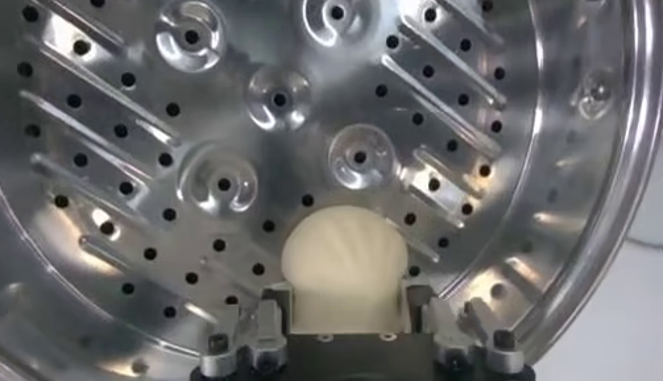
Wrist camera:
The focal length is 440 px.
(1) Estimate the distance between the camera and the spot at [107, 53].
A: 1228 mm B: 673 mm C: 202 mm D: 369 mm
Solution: C: 202 mm
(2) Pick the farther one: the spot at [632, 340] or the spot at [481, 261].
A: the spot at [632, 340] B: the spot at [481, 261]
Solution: A: the spot at [632, 340]
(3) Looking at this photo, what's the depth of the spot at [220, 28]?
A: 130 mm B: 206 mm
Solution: B: 206 mm
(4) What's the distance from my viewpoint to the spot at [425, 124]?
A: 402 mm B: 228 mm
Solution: B: 228 mm
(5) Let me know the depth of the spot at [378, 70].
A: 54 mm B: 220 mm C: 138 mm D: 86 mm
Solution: B: 220 mm
